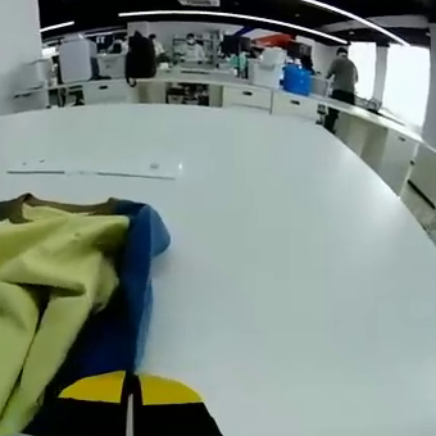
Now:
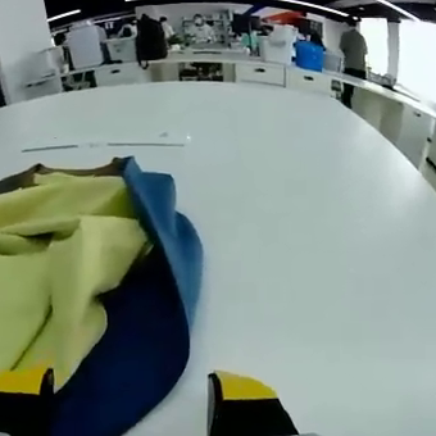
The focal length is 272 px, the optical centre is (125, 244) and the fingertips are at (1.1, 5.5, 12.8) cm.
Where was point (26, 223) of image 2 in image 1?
[16, 266]
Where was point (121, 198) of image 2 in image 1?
[115, 242]
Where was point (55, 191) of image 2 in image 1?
[49, 232]
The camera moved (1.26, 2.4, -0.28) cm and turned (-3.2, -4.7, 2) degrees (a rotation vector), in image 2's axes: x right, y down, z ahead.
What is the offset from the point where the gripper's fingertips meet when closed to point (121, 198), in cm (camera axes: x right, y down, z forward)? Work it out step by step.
Match in image 1: (115, 242)
Lens distortion: small
With the camera's turn undone = (115, 242) rotated by (3.2, 4.7, -2) degrees = (137, 227)
Parallax in y = 227 - 198 = 29 px
Pixels from centre = 227 - 244 = -17 px
Depth = (focal length × move down - pixels from centre × move ahead) / parallax = (272 × 2.4 - (-17) × (-0.28)) / 29 = (652.8 - 4.76) / 29 = 648.04 / 29 = 22.3 cm
Right of the camera = (x - centre x) × depth / focal length = (121 - 125) × 22.3 / 272 = -0.3 cm
Down from the camera = (y - centre y) × depth / focal length = (198 - 244) × 22.3 / 272 = -3.8 cm
From the fingertips = (right, down, depth) - fingertips = (-0.3, -3.8, 22.3) - (1.1, 5.5, 12.8) = (-1.4, -9.3, 9.5) cm
Between the fingers? no
